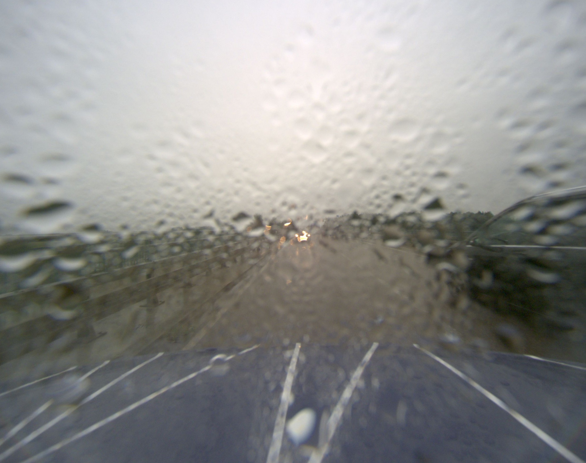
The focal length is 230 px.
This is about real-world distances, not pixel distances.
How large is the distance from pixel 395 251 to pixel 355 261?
4181mm

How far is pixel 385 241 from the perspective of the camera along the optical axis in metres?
19.4

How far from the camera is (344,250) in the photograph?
13.8 metres

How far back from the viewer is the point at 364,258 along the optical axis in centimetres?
1082

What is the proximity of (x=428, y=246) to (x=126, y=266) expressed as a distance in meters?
15.1

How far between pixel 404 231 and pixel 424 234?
15.4 ft

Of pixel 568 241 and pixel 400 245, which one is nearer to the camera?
pixel 568 241

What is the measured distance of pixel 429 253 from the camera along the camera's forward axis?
1113cm

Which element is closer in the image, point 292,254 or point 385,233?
point 292,254

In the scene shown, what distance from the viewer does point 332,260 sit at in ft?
34.4

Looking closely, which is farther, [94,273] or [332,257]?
[332,257]

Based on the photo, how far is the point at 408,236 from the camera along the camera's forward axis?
16.7 m

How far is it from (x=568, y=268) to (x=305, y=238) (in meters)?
23.3

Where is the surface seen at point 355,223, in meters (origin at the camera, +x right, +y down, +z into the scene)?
(18.26, -2.45, 65.87)

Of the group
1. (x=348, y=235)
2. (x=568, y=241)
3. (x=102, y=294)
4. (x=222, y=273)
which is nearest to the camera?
(x=568, y=241)

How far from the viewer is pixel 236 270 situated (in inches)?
338

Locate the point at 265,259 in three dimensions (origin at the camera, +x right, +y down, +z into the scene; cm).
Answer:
(-139, 143, 1178)

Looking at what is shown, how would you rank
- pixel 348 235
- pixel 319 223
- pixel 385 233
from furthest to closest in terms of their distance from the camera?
pixel 319 223, pixel 348 235, pixel 385 233

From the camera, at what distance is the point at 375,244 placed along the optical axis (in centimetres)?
1778

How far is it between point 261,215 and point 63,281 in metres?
55.0

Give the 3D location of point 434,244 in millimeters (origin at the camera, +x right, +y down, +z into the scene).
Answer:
(7153, 678, 11366)

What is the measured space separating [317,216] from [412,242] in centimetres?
5087

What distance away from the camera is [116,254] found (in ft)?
22.7
